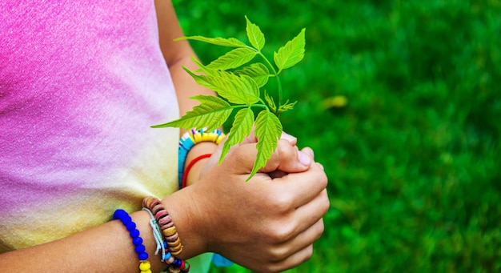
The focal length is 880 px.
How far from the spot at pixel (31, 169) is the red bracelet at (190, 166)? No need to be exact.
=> 14 cm
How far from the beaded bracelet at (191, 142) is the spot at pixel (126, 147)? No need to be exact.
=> 9 cm
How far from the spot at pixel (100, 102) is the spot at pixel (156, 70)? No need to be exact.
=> 7 cm
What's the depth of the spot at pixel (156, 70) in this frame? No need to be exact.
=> 66 cm
